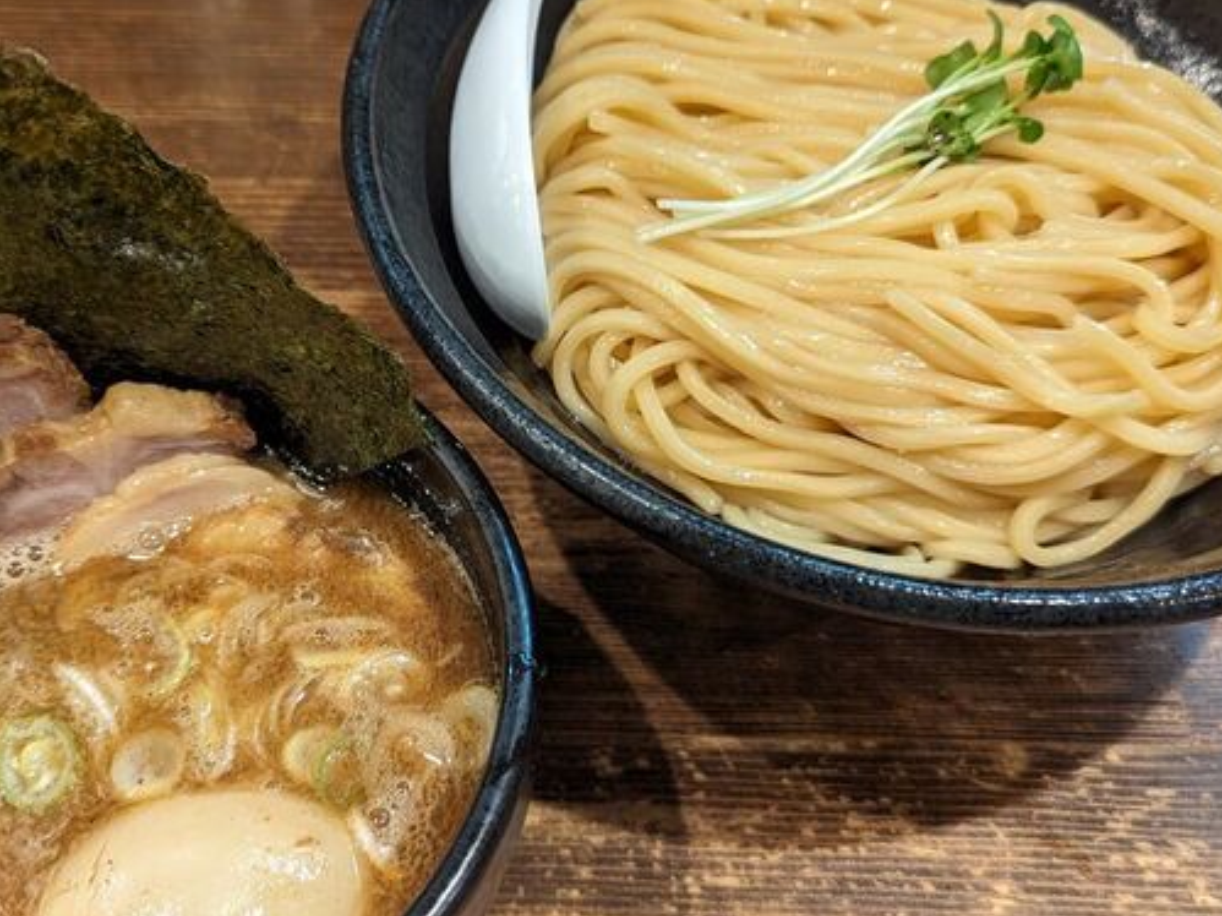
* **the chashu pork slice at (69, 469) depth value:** 0.38 m
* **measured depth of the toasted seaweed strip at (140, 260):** 0.37 m
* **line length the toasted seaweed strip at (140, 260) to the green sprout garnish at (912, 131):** 0.17 m
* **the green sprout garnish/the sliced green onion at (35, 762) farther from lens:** the green sprout garnish
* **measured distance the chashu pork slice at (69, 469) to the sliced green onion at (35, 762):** 0.05 m
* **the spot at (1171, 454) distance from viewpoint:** 0.41 m
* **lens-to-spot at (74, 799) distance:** 0.36 m
